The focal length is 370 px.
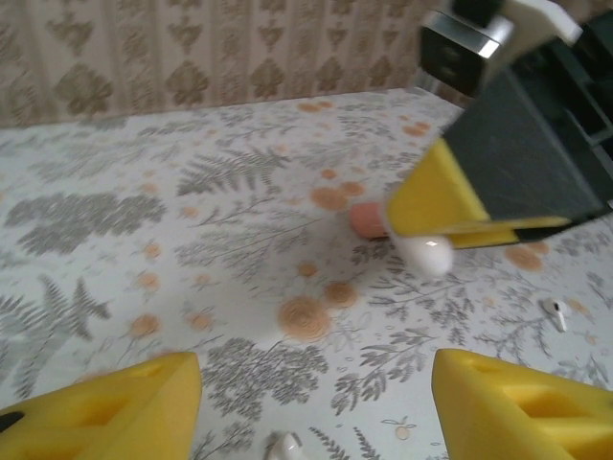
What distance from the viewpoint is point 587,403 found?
0.062 m

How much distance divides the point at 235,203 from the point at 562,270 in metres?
0.356

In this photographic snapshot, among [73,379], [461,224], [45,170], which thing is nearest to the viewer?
[461,224]

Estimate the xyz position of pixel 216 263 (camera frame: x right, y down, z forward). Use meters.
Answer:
(-0.080, 0.028, 0.323)

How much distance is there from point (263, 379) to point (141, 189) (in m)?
0.246

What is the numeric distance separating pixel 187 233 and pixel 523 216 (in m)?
0.289

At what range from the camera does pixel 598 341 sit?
1.062 feet

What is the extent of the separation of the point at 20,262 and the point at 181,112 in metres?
0.324

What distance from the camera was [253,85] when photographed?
63.9 centimetres

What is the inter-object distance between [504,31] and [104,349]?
293mm

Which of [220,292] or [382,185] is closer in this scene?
[220,292]

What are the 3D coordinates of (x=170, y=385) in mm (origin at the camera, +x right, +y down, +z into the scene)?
(-29, 32, 76)

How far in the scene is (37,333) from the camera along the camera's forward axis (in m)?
0.247

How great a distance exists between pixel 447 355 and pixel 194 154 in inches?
16.88

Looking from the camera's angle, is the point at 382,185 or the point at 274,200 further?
the point at 382,185

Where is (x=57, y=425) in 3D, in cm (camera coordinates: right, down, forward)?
(-4.2, 3.3, 6.2)

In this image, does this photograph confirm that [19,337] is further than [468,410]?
Yes

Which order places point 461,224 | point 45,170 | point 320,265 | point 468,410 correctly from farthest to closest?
1. point 45,170
2. point 320,265
3. point 461,224
4. point 468,410

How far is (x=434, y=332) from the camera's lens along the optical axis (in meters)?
0.303

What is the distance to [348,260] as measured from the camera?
1.160 ft

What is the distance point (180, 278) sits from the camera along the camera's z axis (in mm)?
304

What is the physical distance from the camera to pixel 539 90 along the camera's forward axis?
5.36 inches

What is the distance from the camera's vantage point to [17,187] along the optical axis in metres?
0.358
